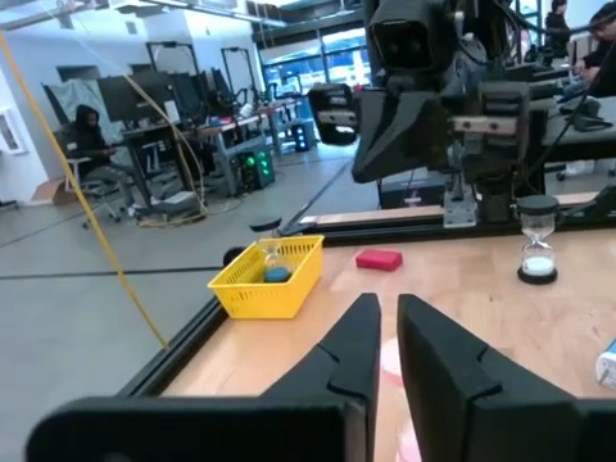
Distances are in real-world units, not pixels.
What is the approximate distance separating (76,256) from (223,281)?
3815 mm

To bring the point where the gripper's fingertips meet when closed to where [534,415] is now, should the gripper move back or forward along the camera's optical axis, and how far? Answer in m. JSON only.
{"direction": "back", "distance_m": 0.067}

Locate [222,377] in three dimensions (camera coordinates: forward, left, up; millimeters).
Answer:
(441, 87, -153)

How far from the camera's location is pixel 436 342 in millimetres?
75

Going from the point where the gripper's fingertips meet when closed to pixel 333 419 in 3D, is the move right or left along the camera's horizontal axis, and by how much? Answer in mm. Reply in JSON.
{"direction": "left", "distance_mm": 18}

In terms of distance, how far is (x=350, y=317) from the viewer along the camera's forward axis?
0.288 ft

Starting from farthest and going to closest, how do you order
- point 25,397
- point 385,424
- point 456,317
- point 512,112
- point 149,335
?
point 149,335, point 25,397, point 456,317, point 385,424, point 512,112

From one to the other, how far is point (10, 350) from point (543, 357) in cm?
280.1

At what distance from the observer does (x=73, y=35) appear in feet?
15.869

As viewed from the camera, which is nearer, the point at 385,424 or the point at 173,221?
the point at 385,424

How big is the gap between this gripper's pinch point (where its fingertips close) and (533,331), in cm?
36.5

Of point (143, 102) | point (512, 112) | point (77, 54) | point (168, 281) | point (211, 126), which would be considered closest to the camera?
point (512, 112)

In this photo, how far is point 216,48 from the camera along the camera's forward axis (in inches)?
196.96

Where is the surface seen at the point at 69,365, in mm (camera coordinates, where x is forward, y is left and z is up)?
(2140, 1162, -661)

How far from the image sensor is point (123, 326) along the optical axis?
240.7cm

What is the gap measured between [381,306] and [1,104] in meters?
6.601

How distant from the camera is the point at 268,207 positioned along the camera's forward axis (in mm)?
4097

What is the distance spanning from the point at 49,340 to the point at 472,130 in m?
2.722

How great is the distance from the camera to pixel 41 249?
4.280 meters

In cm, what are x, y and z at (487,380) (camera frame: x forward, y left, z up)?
(6.0, -2.7, -2.3)

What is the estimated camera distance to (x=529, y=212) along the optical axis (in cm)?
45.6

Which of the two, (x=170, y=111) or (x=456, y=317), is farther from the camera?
(x=170, y=111)

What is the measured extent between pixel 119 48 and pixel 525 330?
548.2 cm

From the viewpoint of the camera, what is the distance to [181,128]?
4282 millimetres

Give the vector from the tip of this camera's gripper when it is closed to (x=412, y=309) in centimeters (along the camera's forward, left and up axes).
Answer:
(-1.6, -0.3, 0.2)

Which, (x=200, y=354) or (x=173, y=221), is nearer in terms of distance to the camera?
(x=200, y=354)

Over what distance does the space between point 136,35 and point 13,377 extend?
404.4 cm
